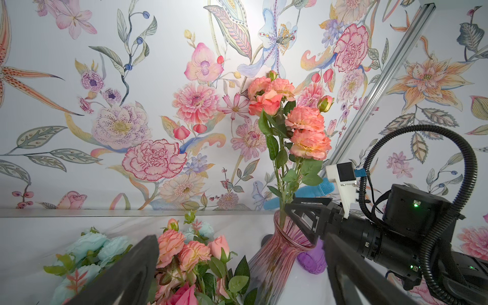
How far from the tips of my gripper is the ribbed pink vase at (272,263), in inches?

approx 13.3in

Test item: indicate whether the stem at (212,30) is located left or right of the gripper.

The answer is left.

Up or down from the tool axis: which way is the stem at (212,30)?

You'd move up.

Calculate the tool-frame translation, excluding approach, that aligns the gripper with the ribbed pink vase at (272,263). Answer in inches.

The gripper should go 2.6in right and 11.3in down.

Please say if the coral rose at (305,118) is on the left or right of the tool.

Looks like right.

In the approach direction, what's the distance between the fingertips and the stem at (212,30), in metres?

0.418m.

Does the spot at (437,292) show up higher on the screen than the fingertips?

No.

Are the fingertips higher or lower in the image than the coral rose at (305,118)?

The fingertips are lower in the image.

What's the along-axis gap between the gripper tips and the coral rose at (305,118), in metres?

Around 0.244m forward.

